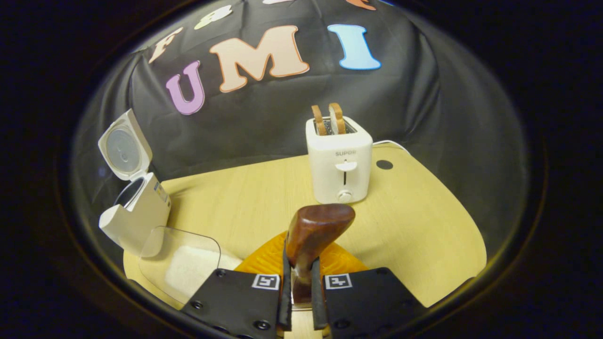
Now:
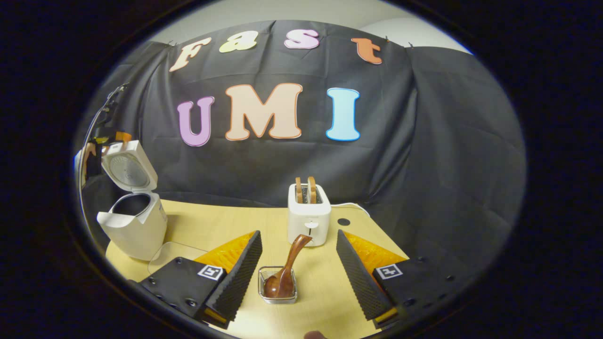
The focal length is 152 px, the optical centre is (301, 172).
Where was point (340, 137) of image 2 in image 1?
[358, 66]
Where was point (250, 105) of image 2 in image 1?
[241, 53]
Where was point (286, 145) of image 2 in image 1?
[294, 82]
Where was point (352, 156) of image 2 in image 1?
[378, 85]
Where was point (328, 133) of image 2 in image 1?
[342, 63]
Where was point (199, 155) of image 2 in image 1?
[199, 120]
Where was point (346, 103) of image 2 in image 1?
[353, 37]
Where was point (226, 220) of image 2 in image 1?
[237, 183]
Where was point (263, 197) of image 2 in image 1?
[280, 148]
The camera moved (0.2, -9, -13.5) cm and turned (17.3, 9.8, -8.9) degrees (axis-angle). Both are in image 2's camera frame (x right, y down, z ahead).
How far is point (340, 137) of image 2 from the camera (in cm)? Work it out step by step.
Same point in image 1: (358, 66)
Lens distortion: too large to triangulate
Depth: about 70.4 cm
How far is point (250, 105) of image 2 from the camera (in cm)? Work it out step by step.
Same point in image 1: (241, 53)
Lens distortion: too large to triangulate
Depth: about 63.3 cm
